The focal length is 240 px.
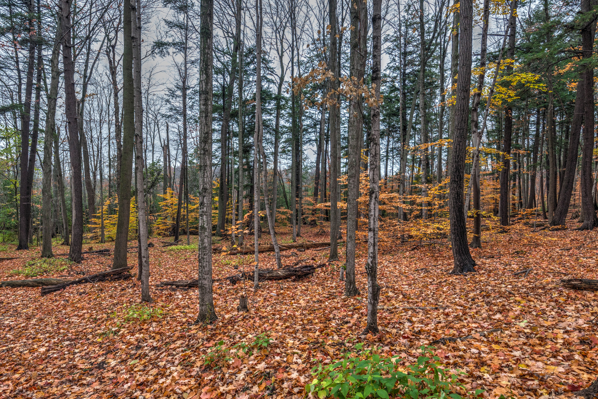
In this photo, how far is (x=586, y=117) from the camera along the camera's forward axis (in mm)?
10141

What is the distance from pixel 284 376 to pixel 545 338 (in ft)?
11.9

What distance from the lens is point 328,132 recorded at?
24.7 m

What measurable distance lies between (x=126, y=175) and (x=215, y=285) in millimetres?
4529

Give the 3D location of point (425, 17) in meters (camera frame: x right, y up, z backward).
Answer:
(7.30, 10.49, -14.09)

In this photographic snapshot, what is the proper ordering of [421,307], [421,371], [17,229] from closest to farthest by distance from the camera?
[421,371], [421,307], [17,229]

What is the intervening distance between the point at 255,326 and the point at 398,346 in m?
2.66

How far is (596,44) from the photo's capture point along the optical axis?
1060 centimetres

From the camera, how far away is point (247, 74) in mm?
18141

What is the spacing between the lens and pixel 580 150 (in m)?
21.0

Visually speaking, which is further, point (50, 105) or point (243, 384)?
point (50, 105)

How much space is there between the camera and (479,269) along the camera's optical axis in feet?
22.4

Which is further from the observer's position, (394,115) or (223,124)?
(394,115)

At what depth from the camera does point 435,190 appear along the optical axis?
33.7 ft

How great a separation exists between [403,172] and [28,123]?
2072 cm

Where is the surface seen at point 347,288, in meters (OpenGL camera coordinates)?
(1.23, -2.25, -6.15)

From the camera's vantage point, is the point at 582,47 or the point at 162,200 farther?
the point at 162,200

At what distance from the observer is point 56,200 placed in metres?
17.4

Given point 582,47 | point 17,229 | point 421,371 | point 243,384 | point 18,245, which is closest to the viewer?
point 421,371

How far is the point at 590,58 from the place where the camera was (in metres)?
8.09

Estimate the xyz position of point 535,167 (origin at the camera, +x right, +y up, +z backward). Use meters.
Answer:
(16.08, 2.20, -16.64)

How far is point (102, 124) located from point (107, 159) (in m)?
4.10

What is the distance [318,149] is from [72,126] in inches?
755
